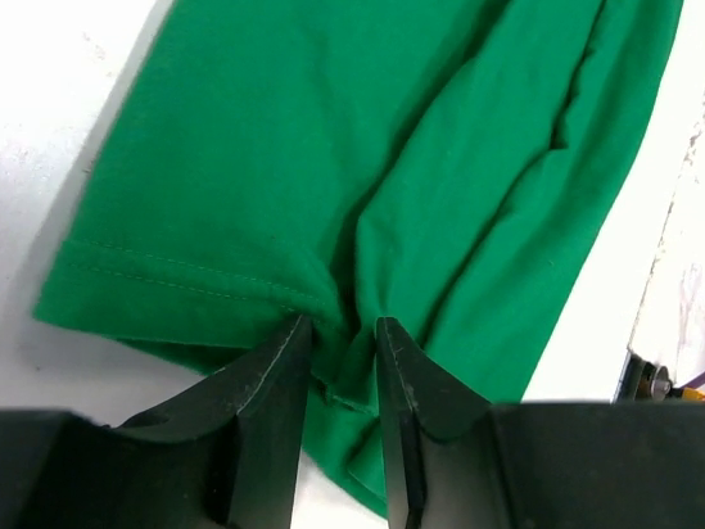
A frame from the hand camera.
Is the separation between the green cloth located at (356,139) and the tool tip below 4.5 centimetres?
=> No
